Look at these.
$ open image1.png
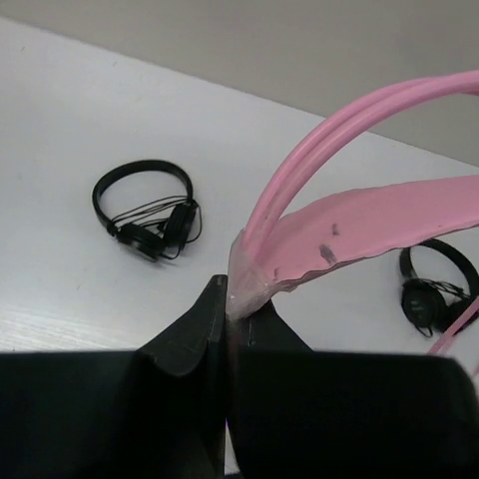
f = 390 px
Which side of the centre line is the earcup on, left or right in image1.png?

Left

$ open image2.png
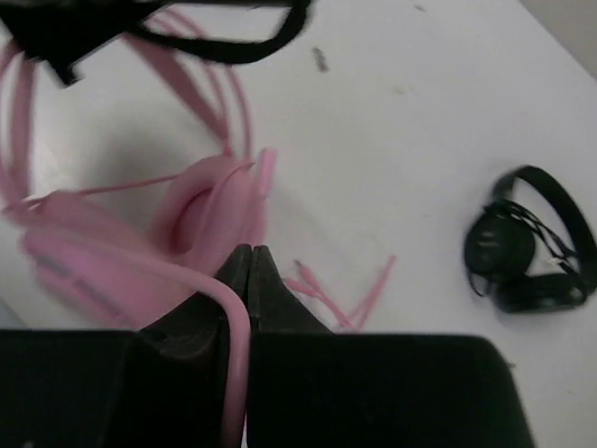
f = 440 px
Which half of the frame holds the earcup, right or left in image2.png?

Right

